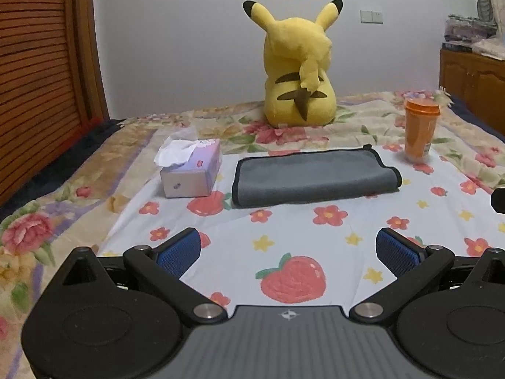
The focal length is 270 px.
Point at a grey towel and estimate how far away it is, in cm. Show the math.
Location: (310, 177)
Edge pixels: (233, 184), (395, 167)
Size in pixels = sqrt((395 - 233)^2 + (184 - 167)^2) = 163 px
Actual size ≈ 30.0 cm
Distance from the camera = focal length * actual size / size in pixels = 270 * 30.0 / 163 = 49.7 cm
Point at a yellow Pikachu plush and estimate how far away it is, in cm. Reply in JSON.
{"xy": [297, 46], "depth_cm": 74.7}
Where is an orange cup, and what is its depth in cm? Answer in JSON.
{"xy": [423, 112], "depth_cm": 51.7}
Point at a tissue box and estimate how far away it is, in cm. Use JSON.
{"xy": [192, 179], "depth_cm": 46.8}
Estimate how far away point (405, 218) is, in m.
0.404
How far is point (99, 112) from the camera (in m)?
1.573
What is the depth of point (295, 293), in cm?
28.9
